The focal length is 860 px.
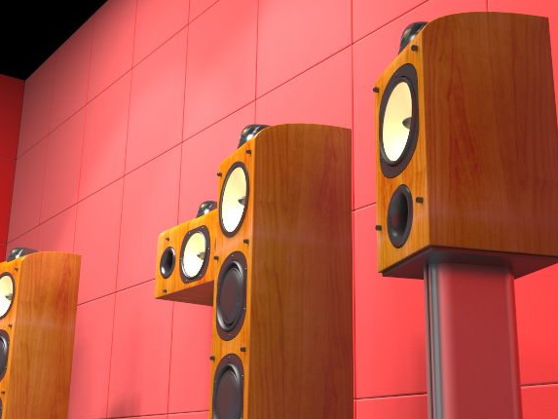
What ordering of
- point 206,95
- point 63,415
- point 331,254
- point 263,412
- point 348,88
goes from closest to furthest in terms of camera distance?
point 263,412
point 331,254
point 348,88
point 63,415
point 206,95

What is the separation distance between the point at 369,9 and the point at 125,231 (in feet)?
5.13

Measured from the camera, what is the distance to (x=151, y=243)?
333 centimetres

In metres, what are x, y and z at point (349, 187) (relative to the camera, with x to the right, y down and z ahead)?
(0.15, -0.05, 1.84)

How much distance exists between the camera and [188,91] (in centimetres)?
330

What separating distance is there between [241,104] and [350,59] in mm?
577

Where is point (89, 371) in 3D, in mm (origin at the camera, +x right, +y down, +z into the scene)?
(-788, 673, 3594)

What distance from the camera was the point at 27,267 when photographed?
2.91m

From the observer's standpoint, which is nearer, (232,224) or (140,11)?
(232,224)

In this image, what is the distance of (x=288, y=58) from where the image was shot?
9.03 ft

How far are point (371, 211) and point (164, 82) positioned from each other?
59.3 inches

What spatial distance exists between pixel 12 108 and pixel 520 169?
4.21 metres

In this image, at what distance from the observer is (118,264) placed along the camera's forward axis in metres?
3.55

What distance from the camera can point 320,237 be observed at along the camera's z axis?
5.84 feet

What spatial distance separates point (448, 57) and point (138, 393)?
2203 mm

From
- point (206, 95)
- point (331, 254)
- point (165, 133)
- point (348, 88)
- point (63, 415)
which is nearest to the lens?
point (331, 254)

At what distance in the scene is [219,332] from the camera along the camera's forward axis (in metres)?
1.80

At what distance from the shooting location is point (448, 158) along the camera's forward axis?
1293mm

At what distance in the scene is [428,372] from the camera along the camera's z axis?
131 cm

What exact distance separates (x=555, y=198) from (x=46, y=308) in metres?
2.05

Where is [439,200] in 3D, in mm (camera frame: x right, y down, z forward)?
(236, -14, 1269)

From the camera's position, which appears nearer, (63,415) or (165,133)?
(63,415)

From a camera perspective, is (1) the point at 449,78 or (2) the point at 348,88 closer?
(1) the point at 449,78
